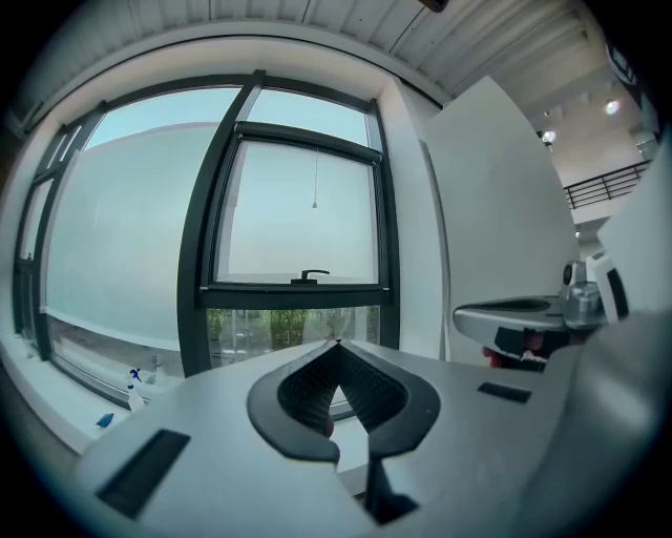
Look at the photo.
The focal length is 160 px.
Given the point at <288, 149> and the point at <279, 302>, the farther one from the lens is the point at <288, 149>.
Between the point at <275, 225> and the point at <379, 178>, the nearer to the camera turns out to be the point at <275, 225>.
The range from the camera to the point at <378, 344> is 84.1 centimeters.
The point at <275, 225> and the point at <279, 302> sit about 35.5 centimeters from each other.
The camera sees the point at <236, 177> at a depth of 65.6 centimeters.
